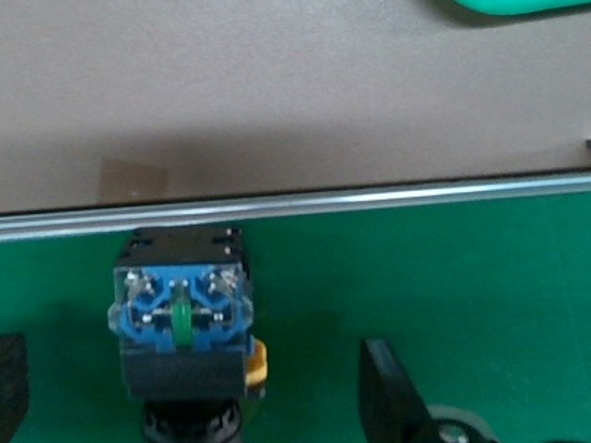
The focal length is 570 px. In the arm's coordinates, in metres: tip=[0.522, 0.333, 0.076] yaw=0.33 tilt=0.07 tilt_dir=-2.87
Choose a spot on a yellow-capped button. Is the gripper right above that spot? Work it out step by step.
Yellow-capped button: pixel (185, 358)
Going straight down, the gripper lands at: (198, 352)
Gap right in the image: about -0.001 m
Gap up in the image: about 0.011 m
Image right, in the arm's axes = (cos(yaw), sin(yaw)) = (cos(0.33), sin(0.33)) = (0.946, 0.324)
Image up, in the arm's axes = (-sin(yaw), cos(yaw)) = (-0.324, 0.946)
Move = gap right * image right + gap up * image up = -0.001 * (0.946, 0.324) + 0.011 * (-0.324, 0.946) = (-0.005, 0.010) m
New position = tip + move = (0.522, 0.333) + (-0.005, 0.010) = (0.517, 0.343) m
Length of the move = sqrt((-0.005)^2 + 0.010^2) = 0.011 m
Lined up (within 0.02 m)? 0.011 < 0.02, so yes
